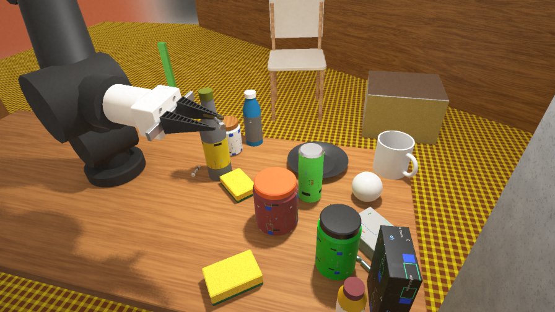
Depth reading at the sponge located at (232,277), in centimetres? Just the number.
53.1
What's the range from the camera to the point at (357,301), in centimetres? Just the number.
44.4
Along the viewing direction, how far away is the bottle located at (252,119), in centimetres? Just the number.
84.1
